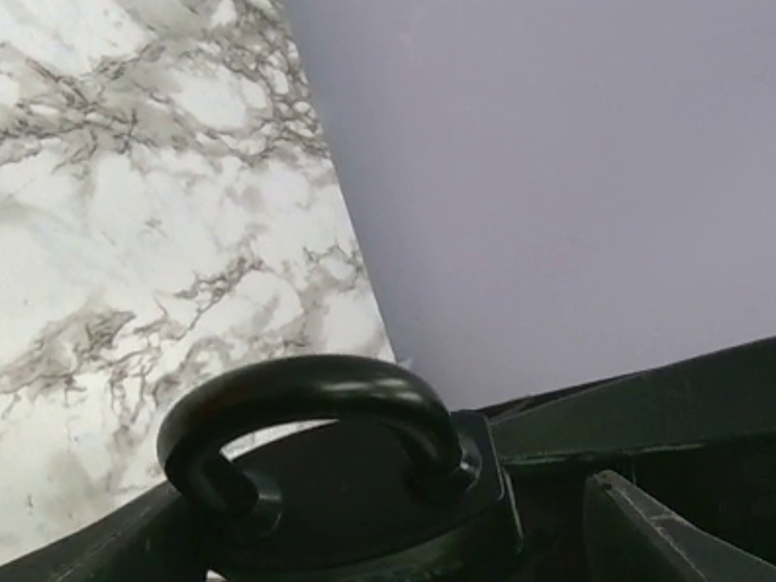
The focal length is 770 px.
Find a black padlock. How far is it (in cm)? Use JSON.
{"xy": [375, 514], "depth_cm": 13.1}
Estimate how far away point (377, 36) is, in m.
0.700
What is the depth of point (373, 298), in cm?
74.9
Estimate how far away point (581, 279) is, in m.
0.716
